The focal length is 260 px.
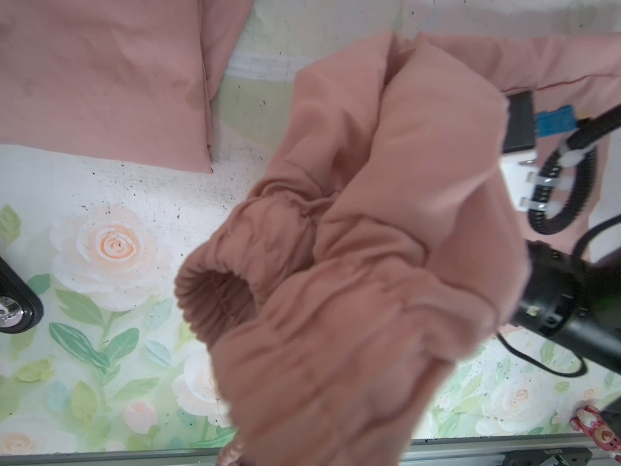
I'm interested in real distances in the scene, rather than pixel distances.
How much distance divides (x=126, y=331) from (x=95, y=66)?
22.1 centimetres

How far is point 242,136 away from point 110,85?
0.10 metres

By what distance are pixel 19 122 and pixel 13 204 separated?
0.08m

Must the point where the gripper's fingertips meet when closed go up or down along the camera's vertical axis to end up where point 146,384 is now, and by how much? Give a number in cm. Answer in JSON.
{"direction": "down", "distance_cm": 10.4}

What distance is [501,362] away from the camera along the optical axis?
1.264 feet

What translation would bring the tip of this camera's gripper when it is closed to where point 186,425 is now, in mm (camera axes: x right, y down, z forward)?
(-145, 162, 219)

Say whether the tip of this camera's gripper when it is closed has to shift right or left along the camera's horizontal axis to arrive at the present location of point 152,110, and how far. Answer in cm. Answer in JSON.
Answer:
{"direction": "left", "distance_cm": 11.4}

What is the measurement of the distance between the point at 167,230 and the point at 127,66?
124 millimetres

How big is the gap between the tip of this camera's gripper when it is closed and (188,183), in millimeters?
200

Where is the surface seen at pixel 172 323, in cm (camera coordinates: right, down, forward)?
(-14.1, 8.6, 27.3)

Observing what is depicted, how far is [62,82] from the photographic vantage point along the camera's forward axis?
17.4cm

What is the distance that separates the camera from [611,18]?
261mm

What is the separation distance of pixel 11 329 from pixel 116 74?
0.23m

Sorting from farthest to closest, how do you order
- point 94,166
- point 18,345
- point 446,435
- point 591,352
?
1. point 446,435
2. point 18,345
3. point 94,166
4. point 591,352

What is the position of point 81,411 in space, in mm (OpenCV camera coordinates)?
(-241, 176, 284)

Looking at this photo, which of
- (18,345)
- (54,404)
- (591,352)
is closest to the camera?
(591,352)

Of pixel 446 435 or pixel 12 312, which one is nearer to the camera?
pixel 12 312

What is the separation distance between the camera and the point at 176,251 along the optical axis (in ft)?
0.83

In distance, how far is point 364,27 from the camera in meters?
0.22

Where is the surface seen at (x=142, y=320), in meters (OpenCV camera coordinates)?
(-0.168, 0.082, 0.266)

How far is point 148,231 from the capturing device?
24.2 centimetres

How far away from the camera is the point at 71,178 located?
0.22m

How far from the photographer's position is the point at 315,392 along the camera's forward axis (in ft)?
0.25

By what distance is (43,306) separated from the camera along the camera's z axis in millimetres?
245

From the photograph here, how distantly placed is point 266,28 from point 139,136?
0.13 m

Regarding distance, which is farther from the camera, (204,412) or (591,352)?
(204,412)

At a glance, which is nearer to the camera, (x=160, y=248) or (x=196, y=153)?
(x=196, y=153)
